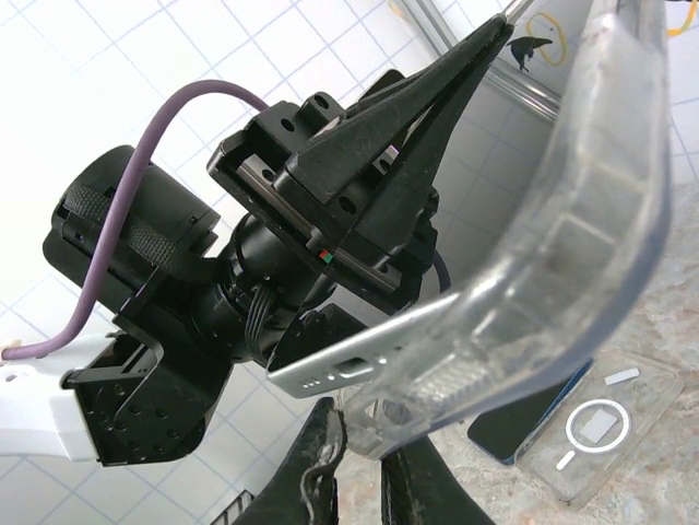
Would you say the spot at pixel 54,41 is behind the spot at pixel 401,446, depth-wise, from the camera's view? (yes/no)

Yes

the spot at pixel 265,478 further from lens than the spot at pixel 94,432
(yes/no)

Yes

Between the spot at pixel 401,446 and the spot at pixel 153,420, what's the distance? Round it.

8 inches

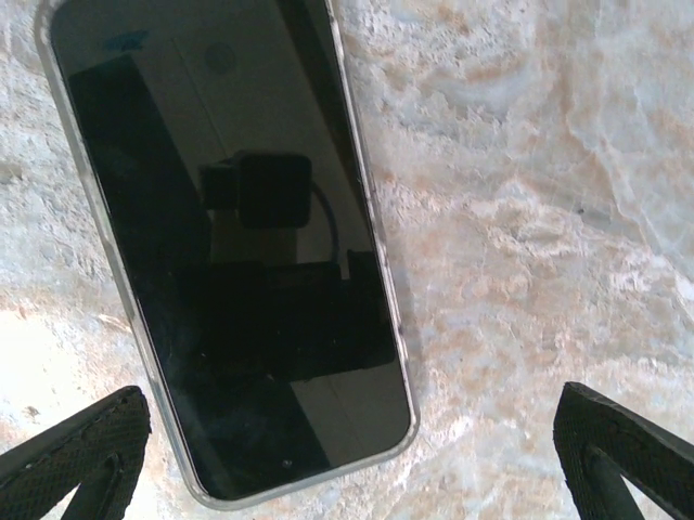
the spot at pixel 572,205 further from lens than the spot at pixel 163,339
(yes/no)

Yes

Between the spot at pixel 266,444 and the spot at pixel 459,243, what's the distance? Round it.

4 inches

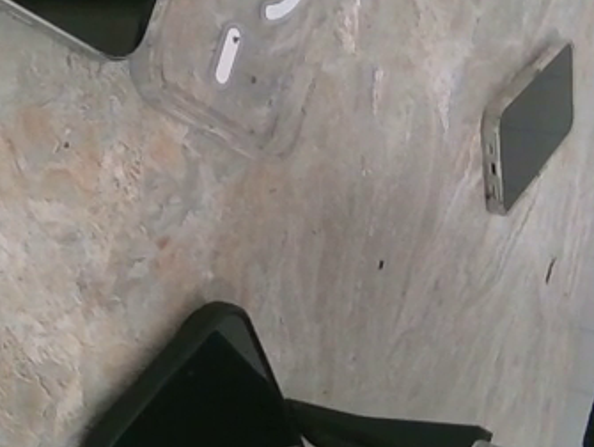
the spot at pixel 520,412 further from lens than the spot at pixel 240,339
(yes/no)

Yes

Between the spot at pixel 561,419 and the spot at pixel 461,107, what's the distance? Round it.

17 inches

